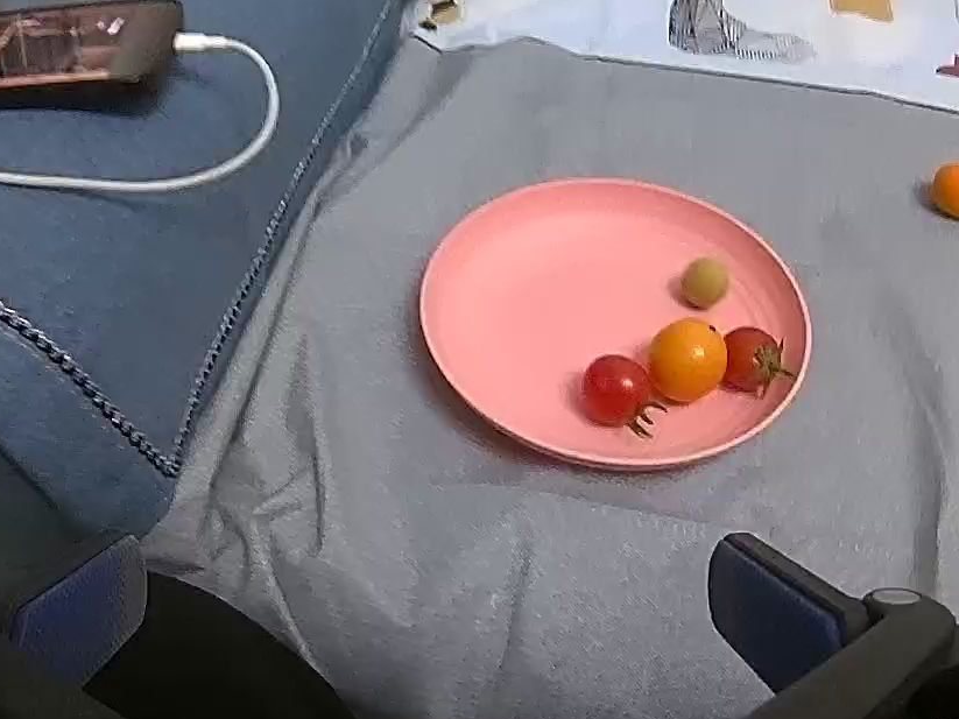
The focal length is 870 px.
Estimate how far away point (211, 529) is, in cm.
35.8
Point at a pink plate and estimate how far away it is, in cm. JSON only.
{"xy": [556, 274], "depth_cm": 46.7}
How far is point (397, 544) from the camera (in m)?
0.36
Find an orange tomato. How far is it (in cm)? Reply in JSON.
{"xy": [685, 353], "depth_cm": 39.1}
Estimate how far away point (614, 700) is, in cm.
31.7
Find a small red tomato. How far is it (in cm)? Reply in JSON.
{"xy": [614, 389], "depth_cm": 38.9}
